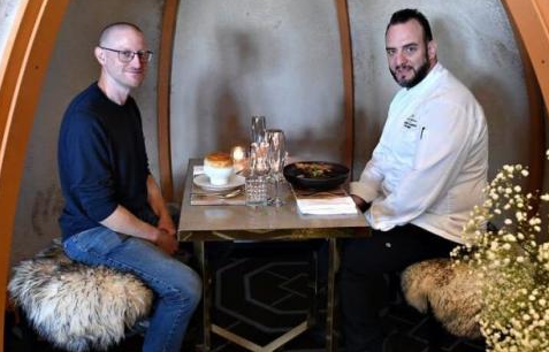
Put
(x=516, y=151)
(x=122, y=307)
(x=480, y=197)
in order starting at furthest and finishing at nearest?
(x=516, y=151)
(x=480, y=197)
(x=122, y=307)

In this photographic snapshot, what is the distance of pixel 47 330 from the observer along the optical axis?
248cm

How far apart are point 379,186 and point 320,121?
41.0 inches

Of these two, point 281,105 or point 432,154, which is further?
point 281,105

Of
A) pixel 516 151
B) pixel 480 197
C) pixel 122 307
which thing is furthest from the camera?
pixel 516 151

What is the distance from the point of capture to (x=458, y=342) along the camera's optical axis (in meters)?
3.27

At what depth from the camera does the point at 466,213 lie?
9.41ft

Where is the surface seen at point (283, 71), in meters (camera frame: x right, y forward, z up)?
(0.06, 4.07, 0.64)

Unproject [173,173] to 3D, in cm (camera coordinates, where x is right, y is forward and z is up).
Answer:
(-63, 411, 2)

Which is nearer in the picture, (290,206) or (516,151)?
(290,206)

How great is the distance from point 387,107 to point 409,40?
1151 millimetres

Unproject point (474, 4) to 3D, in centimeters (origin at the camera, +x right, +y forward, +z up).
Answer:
(107, 355, 92)

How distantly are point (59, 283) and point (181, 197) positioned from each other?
1631mm

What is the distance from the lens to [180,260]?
2.93 m

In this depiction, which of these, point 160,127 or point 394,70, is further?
point 160,127

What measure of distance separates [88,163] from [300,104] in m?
1.84

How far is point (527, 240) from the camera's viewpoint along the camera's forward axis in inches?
65.9

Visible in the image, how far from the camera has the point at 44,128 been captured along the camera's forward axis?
11.2ft

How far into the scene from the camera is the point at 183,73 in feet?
13.1

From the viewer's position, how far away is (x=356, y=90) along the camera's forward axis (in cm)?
417

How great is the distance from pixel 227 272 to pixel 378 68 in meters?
1.55

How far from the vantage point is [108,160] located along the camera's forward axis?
2.65m

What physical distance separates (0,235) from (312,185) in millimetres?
1293
